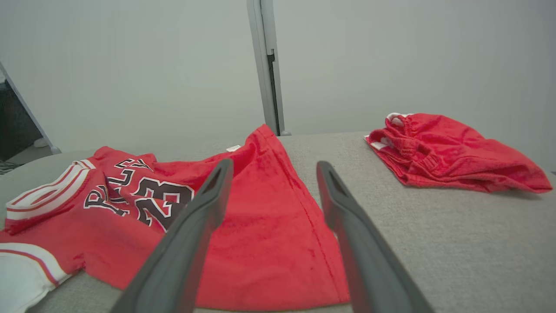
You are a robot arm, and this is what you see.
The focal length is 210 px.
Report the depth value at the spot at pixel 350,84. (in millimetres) Depth: 636 mm.
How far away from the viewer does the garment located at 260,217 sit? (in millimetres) Its depth is about 223 mm.
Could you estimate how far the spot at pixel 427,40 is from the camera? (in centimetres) It's about 55.3 cm away.
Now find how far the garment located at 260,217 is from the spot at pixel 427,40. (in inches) I'd say 25.5 in.
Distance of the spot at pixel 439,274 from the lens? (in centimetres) Its depth is about 16.7 cm.
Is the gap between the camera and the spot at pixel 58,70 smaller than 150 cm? yes
